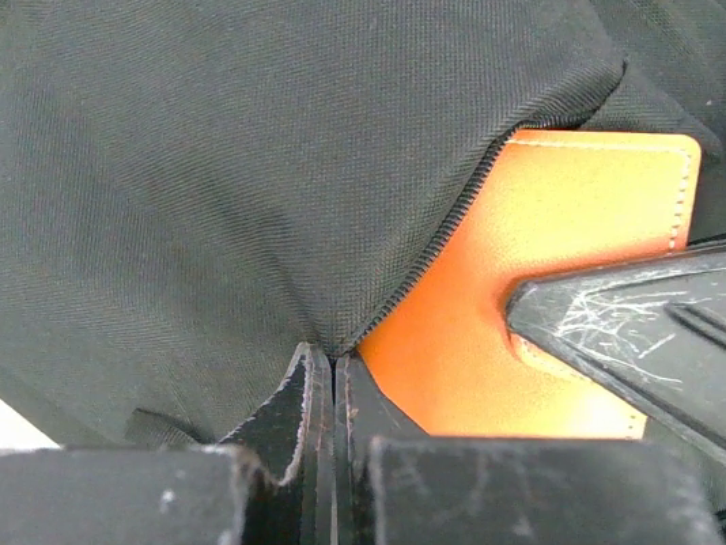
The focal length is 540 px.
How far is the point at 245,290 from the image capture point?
0.549ft

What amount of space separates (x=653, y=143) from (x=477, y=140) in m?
0.042

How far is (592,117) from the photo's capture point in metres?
0.139

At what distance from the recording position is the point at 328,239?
0.145 meters

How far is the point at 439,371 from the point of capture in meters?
0.152

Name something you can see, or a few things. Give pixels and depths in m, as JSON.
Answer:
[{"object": "case", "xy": [547, 262], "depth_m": 0.141}]

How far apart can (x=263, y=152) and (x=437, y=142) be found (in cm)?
5.2

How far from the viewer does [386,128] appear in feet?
0.466

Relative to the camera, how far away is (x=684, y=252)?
124 mm

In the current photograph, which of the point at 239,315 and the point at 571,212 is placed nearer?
the point at 571,212

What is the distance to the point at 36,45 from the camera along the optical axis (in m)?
0.194

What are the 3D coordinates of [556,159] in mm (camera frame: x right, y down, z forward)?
(49, -28, 138)

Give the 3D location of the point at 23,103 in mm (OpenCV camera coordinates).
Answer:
(-127, -63, 196)

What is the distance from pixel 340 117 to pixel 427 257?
46mm

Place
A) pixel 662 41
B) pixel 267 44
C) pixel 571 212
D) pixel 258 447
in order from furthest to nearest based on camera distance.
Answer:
1. pixel 662 41
2. pixel 267 44
3. pixel 571 212
4. pixel 258 447

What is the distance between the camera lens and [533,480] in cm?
3.3

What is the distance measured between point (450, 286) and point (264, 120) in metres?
0.072
